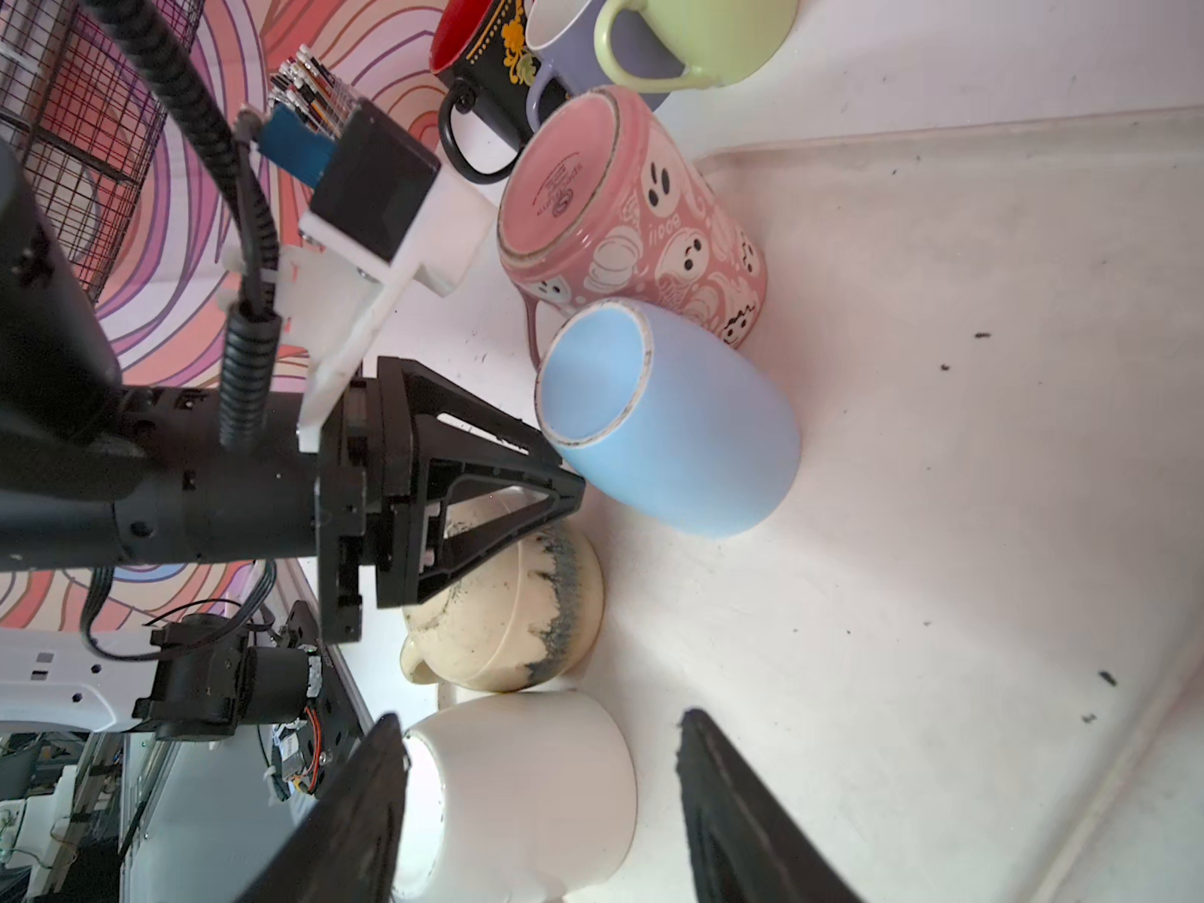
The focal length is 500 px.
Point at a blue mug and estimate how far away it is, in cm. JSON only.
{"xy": [659, 411], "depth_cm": 17.8}
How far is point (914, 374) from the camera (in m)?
0.205
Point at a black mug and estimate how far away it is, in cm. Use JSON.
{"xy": [483, 64], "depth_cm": 37.8}
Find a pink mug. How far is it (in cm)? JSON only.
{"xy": [614, 223], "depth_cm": 19.6}
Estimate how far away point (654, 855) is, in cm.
22.9
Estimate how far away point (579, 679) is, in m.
0.282
